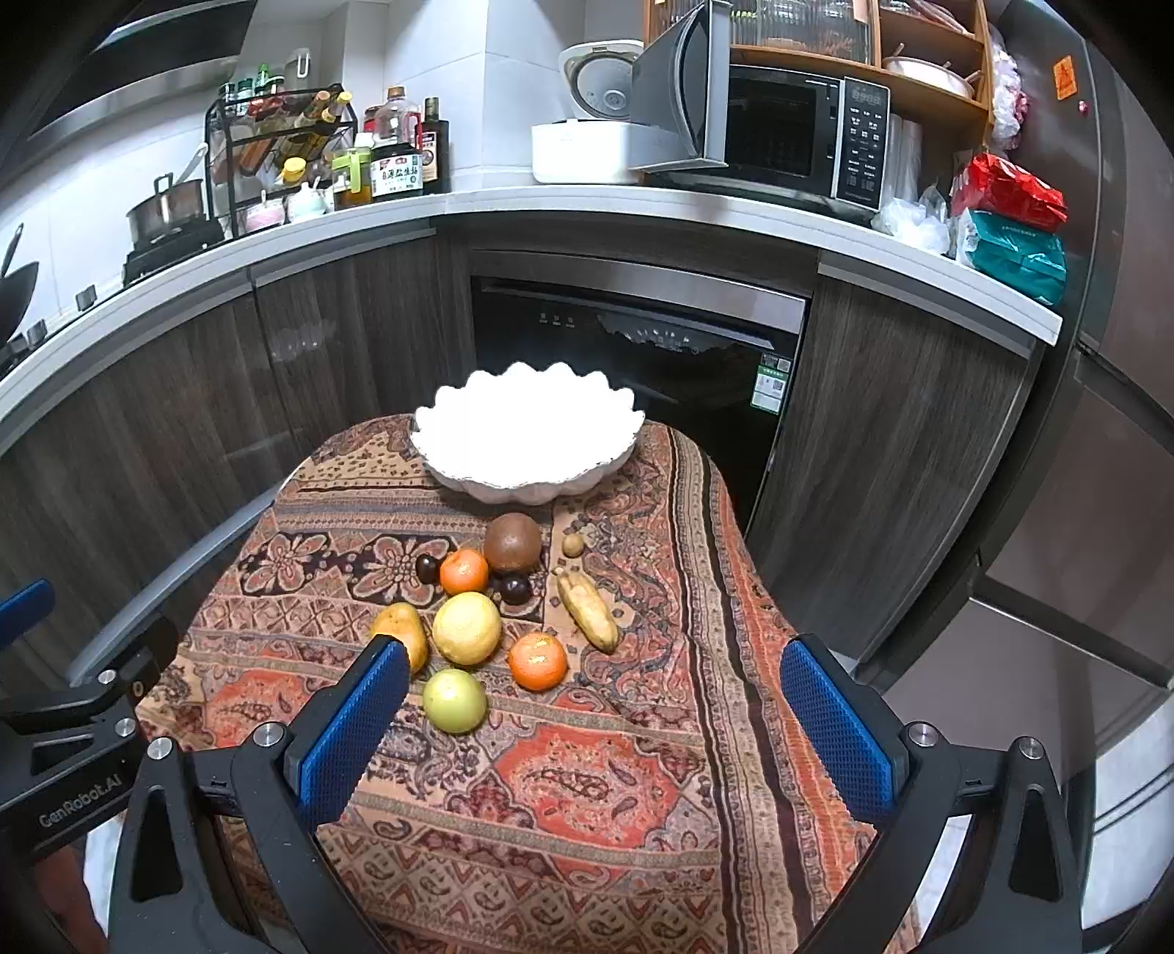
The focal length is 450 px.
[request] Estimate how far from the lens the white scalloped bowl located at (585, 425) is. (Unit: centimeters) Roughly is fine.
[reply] 61 cm
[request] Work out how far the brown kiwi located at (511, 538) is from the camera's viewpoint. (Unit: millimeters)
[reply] 416 mm
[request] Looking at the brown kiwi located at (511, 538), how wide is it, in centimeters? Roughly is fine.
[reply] 5 cm
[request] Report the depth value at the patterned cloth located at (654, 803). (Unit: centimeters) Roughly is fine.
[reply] 26 cm
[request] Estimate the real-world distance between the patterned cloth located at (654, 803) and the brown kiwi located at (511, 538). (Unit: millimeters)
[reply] 261 mm
